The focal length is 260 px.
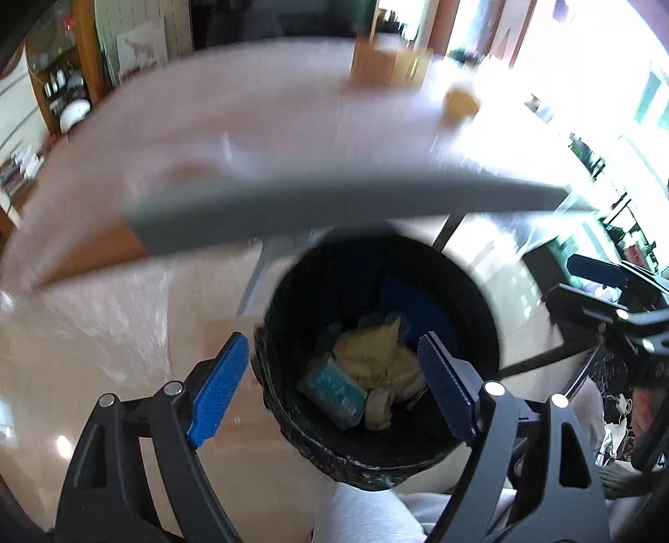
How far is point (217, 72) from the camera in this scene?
0.218 meters

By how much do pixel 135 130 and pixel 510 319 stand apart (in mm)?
1252

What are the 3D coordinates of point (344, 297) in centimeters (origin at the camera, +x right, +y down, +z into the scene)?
(1.5, 2.7, 30.0)

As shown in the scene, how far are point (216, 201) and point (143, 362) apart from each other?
1.234 feet

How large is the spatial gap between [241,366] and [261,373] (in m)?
0.099

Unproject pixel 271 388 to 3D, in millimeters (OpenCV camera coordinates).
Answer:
(-47, 88, 181)

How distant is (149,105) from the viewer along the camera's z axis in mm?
178

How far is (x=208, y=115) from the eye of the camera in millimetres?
157

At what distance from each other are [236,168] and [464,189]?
120 millimetres

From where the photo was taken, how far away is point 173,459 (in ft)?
0.133

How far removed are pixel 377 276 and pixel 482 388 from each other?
0.754 ft

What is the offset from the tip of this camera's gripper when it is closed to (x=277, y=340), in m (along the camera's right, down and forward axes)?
(-0.049, 0.026, 0.095)

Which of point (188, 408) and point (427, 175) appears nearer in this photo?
point (188, 408)

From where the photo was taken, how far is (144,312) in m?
0.358

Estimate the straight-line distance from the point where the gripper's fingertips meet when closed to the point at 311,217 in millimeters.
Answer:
63

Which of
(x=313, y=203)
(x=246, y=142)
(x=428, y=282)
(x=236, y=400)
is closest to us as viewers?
(x=313, y=203)

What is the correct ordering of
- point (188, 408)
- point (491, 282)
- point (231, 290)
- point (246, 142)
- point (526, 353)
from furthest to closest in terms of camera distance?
point (491, 282)
point (526, 353)
point (231, 290)
point (246, 142)
point (188, 408)

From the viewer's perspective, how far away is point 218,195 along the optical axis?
0.092 meters

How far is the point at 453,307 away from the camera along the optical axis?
256 mm

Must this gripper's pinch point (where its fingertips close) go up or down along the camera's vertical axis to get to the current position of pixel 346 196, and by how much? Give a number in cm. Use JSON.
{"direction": "up", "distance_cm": 6.9}

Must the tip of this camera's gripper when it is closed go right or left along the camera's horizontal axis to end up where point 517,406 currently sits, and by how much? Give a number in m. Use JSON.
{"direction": "right", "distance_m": 0.058}

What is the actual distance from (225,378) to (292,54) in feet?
1.292

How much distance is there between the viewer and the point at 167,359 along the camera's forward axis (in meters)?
0.386

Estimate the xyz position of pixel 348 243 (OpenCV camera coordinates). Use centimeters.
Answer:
(1.7, -3.2, 26.6)

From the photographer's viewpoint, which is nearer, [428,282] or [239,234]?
[239,234]

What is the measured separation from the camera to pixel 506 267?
1.042 meters

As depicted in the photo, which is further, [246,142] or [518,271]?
[518,271]
